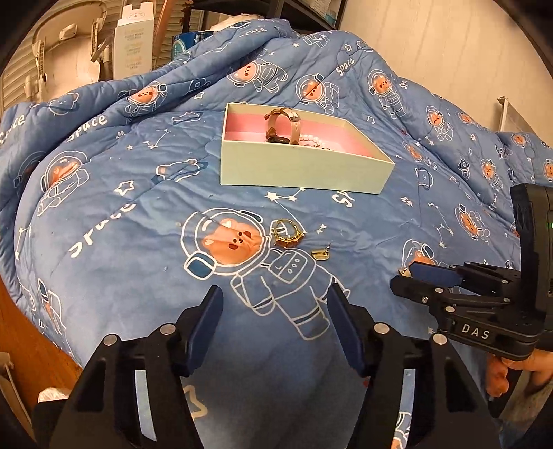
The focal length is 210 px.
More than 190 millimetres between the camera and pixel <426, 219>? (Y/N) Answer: Y
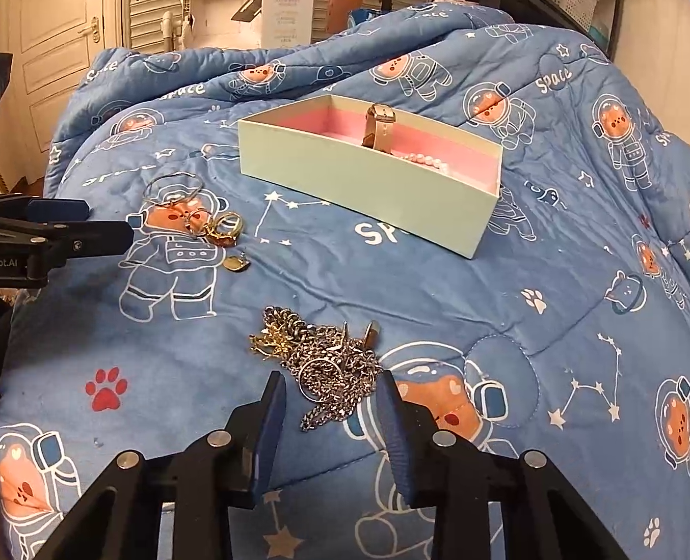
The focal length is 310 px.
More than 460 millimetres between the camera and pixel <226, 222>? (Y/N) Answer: N
